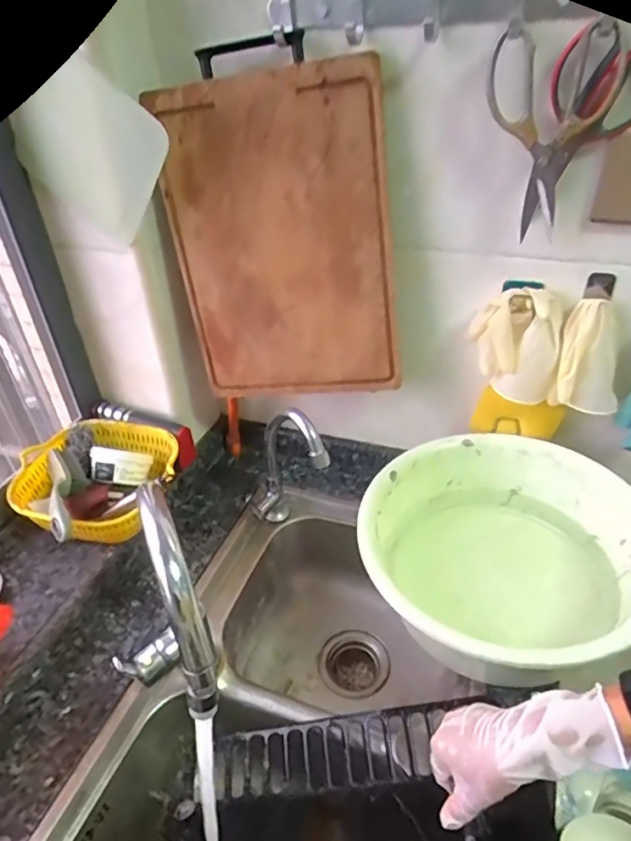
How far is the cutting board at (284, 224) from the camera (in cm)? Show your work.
Endpoints: (269, 68), (269, 391)
Physical size: about 40.7 cm
Size in pixels = 391 - 68 = 323 px
Focal length: about 550 px
Distance = focal length * physical size / size in pixels = 550 * 40.7 / 323 = 69.3 cm
